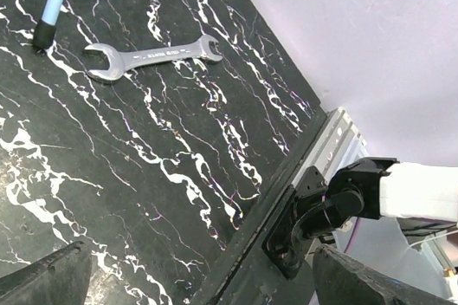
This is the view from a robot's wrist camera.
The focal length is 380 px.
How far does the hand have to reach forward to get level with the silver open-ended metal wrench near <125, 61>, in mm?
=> About 334 millimetres.
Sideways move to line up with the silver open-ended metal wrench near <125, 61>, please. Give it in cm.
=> 9.4 centimetres to the left.
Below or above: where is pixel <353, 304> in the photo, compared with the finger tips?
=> Below.
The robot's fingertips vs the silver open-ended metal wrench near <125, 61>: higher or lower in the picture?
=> Lower.
